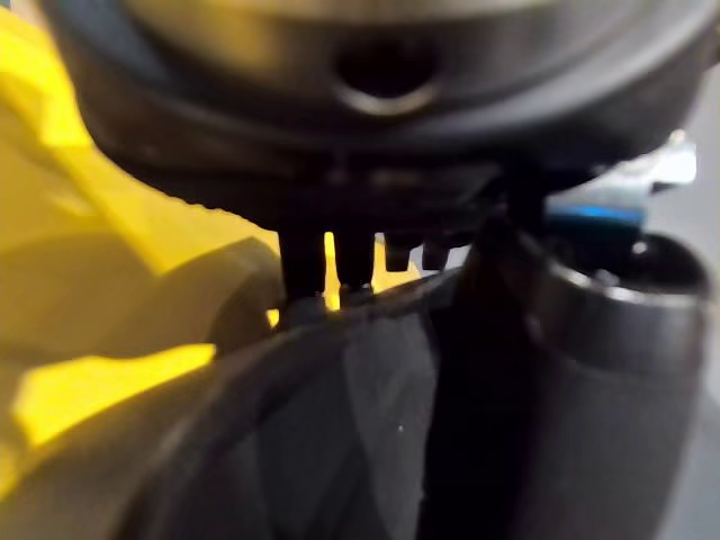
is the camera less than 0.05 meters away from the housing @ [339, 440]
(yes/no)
No
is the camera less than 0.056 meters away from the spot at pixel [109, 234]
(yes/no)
No
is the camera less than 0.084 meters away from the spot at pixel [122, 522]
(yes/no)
Yes
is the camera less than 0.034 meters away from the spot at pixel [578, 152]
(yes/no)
No
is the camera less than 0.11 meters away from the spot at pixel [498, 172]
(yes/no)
Yes
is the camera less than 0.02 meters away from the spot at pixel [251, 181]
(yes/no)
No
